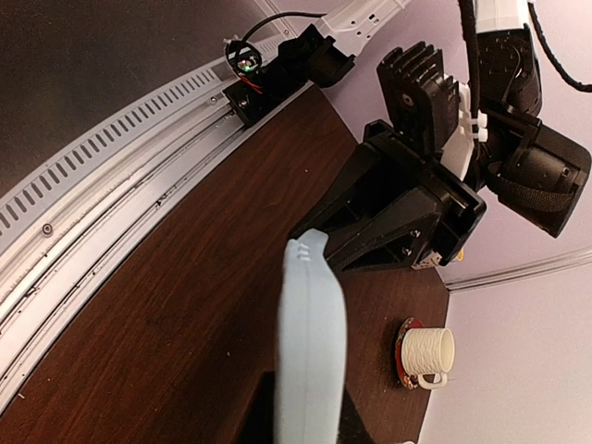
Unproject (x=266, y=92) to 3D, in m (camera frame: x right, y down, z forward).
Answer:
(-0.053, -0.202, 0.469)

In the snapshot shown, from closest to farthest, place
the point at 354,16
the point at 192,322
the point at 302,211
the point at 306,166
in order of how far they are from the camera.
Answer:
the point at 192,322 < the point at 354,16 < the point at 302,211 < the point at 306,166

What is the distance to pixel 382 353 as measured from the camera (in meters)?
0.539

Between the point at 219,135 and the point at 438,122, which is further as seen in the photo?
the point at 219,135

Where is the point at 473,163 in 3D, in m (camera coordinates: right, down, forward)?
(0.120, -0.039, 0.194)

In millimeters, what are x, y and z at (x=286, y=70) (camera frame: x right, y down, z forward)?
(-21, -221, 431)

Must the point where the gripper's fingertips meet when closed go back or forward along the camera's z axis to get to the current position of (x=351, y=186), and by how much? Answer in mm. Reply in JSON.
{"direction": "forward", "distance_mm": 93}

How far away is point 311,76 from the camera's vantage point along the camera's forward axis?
418 mm

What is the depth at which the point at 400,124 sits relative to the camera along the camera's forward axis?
16.0 centimetres

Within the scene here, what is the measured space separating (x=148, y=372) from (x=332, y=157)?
46.7 centimetres

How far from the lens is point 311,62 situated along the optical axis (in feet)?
1.280

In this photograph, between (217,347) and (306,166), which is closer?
(217,347)

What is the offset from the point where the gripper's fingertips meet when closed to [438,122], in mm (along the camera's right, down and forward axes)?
(63, -100, 40)

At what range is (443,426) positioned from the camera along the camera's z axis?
0.577 m

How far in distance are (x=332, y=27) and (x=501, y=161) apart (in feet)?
0.936

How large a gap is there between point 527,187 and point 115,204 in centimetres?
36.2

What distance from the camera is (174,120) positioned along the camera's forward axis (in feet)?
1.164

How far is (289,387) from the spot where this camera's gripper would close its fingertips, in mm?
55

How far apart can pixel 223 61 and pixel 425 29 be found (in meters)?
0.390

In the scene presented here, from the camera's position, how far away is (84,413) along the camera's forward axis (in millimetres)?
202

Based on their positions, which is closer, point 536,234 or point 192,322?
point 192,322

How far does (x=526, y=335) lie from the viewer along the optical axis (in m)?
0.613

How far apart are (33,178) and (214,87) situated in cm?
27.5

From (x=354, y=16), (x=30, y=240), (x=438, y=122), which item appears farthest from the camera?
(x=354, y=16)

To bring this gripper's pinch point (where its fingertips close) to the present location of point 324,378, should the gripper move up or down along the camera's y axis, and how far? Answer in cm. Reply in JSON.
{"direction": "up", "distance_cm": 3.0}

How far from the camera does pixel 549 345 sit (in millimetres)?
547

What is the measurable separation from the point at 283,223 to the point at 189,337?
0.209m
